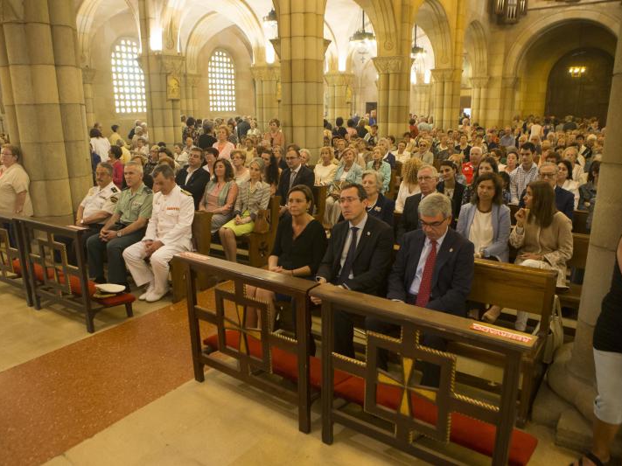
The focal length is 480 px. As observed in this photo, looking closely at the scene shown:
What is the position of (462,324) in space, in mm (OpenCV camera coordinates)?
(747, 454, 2402)

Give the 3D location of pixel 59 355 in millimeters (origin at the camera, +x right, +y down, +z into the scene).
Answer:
(-2202, 1074, 4228)

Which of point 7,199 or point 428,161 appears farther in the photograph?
point 428,161

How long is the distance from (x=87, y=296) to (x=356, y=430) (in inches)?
120

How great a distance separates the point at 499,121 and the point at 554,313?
2122 centimetres

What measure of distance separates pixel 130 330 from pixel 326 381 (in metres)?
2.54

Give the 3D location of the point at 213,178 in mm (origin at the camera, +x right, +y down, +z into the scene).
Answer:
(-1352, -755, 6729)

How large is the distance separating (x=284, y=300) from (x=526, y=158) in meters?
4.73

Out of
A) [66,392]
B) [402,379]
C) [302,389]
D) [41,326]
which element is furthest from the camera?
[41,326]

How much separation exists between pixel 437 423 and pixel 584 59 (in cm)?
2650

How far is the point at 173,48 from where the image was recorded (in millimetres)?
15379

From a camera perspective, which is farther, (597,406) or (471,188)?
(471,188)

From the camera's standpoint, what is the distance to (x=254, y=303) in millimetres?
3153

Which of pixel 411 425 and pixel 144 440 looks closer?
pixel 411 425

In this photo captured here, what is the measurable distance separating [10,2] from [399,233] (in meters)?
5.72

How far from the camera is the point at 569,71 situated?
79.3 ft

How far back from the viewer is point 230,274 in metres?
3.30

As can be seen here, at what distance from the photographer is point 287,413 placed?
11.1ft

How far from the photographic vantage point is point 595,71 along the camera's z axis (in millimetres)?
23593

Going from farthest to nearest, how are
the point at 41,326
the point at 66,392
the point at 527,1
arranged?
the point at 527,1, the point at 41,326, the point at 66,392

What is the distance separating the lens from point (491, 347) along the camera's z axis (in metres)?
2.31

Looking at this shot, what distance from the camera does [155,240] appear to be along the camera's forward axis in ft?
18.3

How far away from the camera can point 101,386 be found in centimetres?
373
